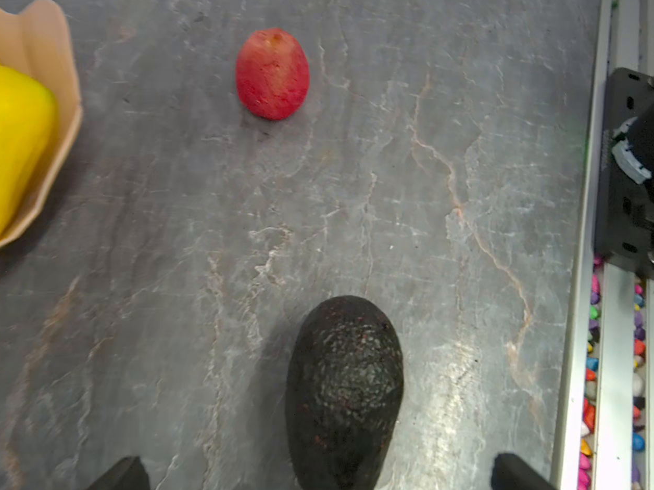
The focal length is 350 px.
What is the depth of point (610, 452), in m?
0.204
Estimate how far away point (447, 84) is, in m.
0.308
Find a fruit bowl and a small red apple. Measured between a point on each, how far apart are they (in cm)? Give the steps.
Fruit bowl: pixel (29, 41), depth ≈ 23.1 cm
Small red apple: pixel (272, 63), depth ≈ 24.0 cm
Gap in the image plane ≈ 15.9 cm
Depth gap = 24.0 - 23.1 = 0.9 cm
Straight-line distance = √(gap in the image plane² + depth gap²) = √(15.9² + 0.9²) = 15.9 cm
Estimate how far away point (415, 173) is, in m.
0.268
